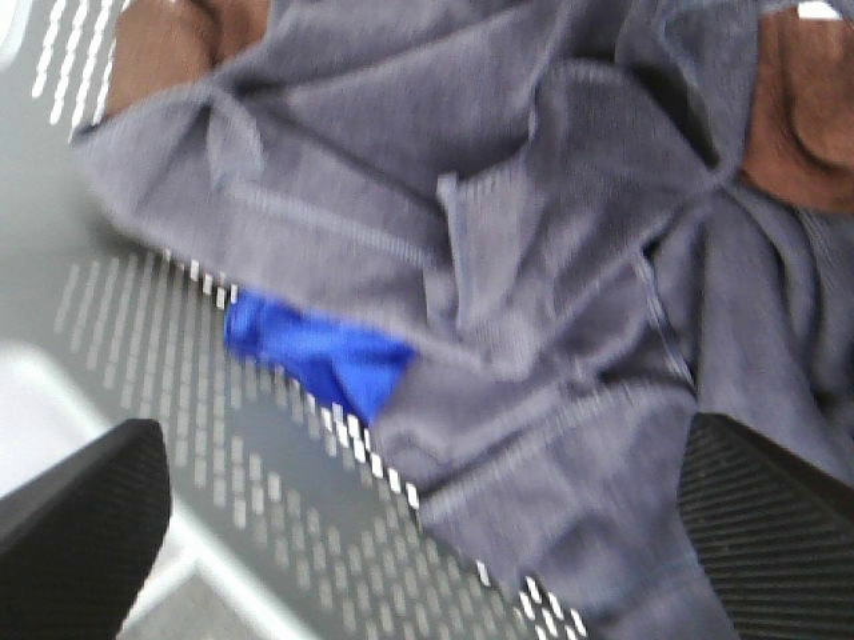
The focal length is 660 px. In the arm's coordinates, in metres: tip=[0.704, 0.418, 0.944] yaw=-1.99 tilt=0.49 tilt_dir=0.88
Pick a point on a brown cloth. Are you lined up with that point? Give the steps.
Brown cloth: pixel (806, 122)
Where the gripper would land: (603, 289)
Gap right in the picture ≈ 0.059 m
Gap up in the picture ≈ 0.065 m
Picture right, in the arm's axes = (cos(yaw), sin(yaw)) = (cos(-1.99), sin(-1.99)) = (-0.407, -0.913)
Picture up, in the arm's axes = (-sin(yaw), cos(yaw)) = (0.913, -0.407)
Move = gap right * picture right + gap up * picture up = 0.059 * (-0.407, -0.913) + 0.065 * (0.913, -0.407) = (0.035, -0.080) m
Goal = tip + move = (0.704, 0.418) + (0.035, -0.080) = (0.739, 0.338) m
Distance to move = sqrt(0.035^2 + (-0.080)^2) = 0.087 m
Lined up (within 0.02 m)? 0.087 >= 0.02, so no
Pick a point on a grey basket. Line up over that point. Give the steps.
Grey basket: pixel (134, 348)
Where the gripper would land: (603, 289)
Gap right in the picture ≈ -0.173 m
Gap up in the picture ≈ -0.030 m
Picture right, in the arm's axes = (cos(yaw), sin(yaw)) = (cos(-1.99), sin(-1.99)) = (-0.407, -0.913)
Picture up, in the arm's axes = (-sin(yaw), cos(yaw)) = (0.913, -0.407)
Move = gap right * picture right + gap up * picture up = -0.173 * (-0.407, -0.913) + (-0.030) * (0.913, -0.407) = (0.043, 0.170) m
Goal = tip + move = (0.704, 0.418) + (0.043, 0.170) = (0.747, 0.588) m
Distance to move = sqrt(0.043^2 + 0.170^2) = 0.175 m
Already lined up (within 0.02 m)? 0.175 >= 0.02, so no
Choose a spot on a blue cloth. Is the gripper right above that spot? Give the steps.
Blue cloth: pixel (319, 354)
Where the gripper would land: (603, 289)
Gap right in the picture ≈ -0.118 m
Gap up in the picture ≈ -0.038 m
Picture right, in the arm's axes = (cos(yaw), sin(yaw)) = (cos(-1.99), sin(-1.99)) = (-0.407, -0.913)
Picture up, in the arm's axes = (-sin(yaw), cos(yaw)) = (0.913, -0.407)
Move = gap right * picture right + gap up * picture up = -0.118 * (-0.407, -0.913) + (-0.038) * (0.913, -0.407) = (0.013, 0.123) m
Goal = tip + move = (0.704, 0.418) + (0.013, 0.123) = (0.717, 0.541) m
Distance to move = sqrt(0.013^2 + 0.123^2) = 0.124 m
Lined up (within 0.02 m)? 0.124 >= 0.02, so no
